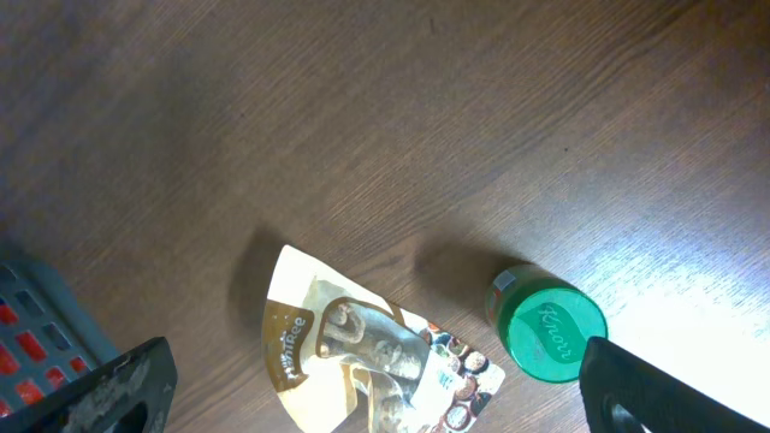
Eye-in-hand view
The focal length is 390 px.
> What's the camera's distance to the green-lidded jar at (546, 319) in metres? Round it.
0.25 m
> Sideways adjustment for the snack pouch at (349, 343) in metres? Round it.
left 0.03 m
> Determine whether the green-lidded jar at (546, 319) is positioned to the right of the gripper in the frame. Answer yes or no.
yes
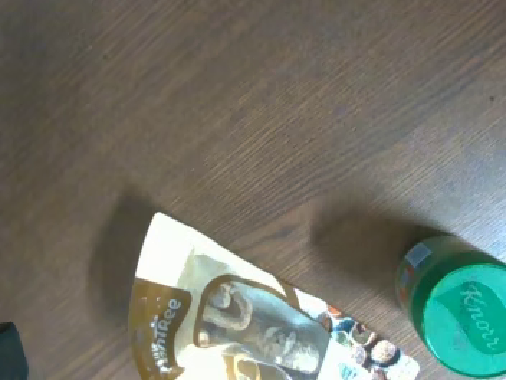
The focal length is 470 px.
> What's the camera's distance to the green-lidded jar at (466, 298) in metres? Round it.
0.25 m
> Sideways adjustment for the green-lidded jar at (466, 298) in metres? Round it.
right 0.11 m
> Determine whether the snack pouch at (229, 330) is positioned to the right of the gripper in the frame. Answer yes or no.
no
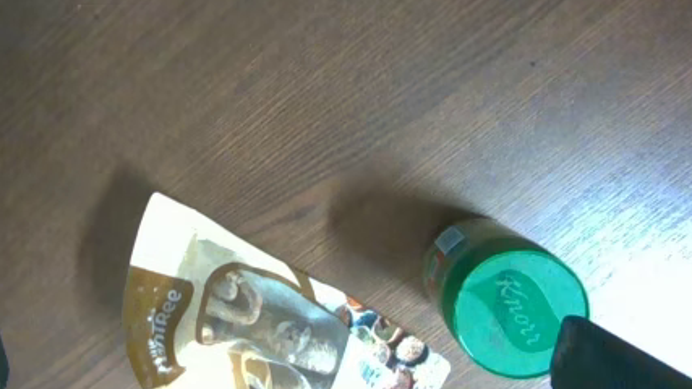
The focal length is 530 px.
> What's the camera's distance to the snack pouch at (235, 324) in metres? Round it.
0.31 m
> Sideways adjustment for the snack pouch at (235, 324) in metres? Round it.
left 0.03 m
> Determine whether the green-lidded jar at (506, 290) is positioned to the right of the gripper in the frame. Answer yes or no.
yes
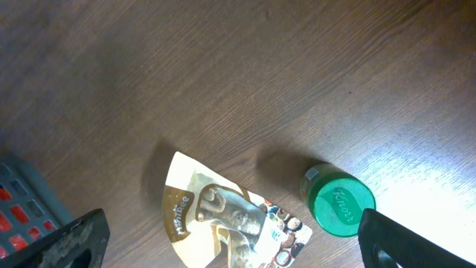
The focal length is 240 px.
> What's the camera's distance to the snack pouch at (216, 213) in metres? Round it.
0.31 m
> Sideways adjustment for the green-lidded jar at (338, 196) in metres? Round it.
right 0.11 m
> Determine whether the snack pouch at (216, 213) is positioned to the right of the gripper in the frame. Answer yes or no.
no
